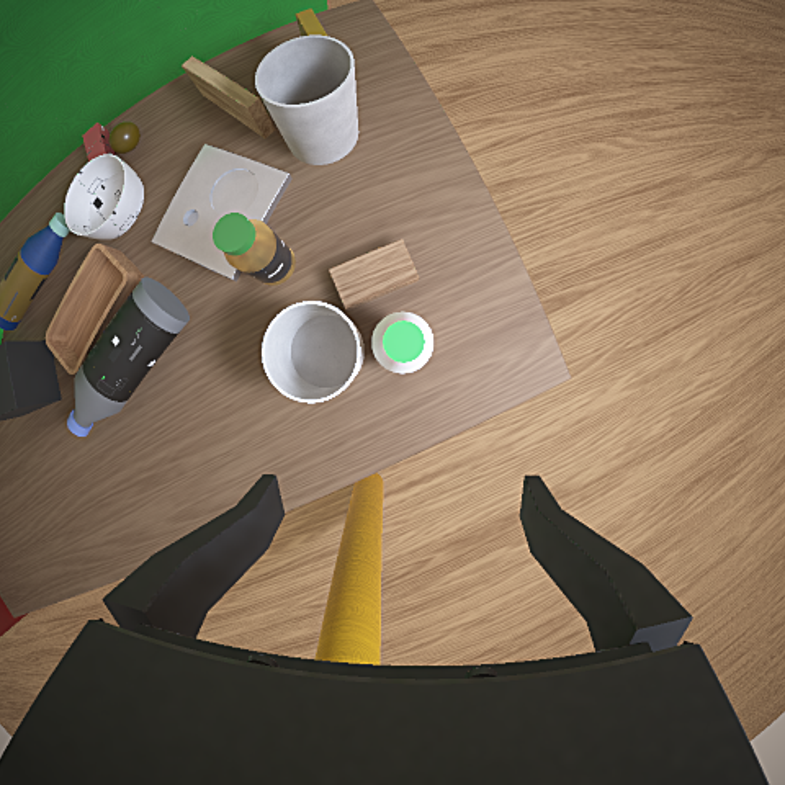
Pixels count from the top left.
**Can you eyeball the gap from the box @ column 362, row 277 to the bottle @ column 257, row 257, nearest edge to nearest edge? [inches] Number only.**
1.5

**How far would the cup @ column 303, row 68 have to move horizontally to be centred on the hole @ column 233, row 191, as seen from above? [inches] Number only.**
4.3

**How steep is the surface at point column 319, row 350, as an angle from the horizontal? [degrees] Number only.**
0

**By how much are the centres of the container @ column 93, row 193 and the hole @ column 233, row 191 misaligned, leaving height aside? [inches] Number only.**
6.6

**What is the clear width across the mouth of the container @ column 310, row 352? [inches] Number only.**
2.9

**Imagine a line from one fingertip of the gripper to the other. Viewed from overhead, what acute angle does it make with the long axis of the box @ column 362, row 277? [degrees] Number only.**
23

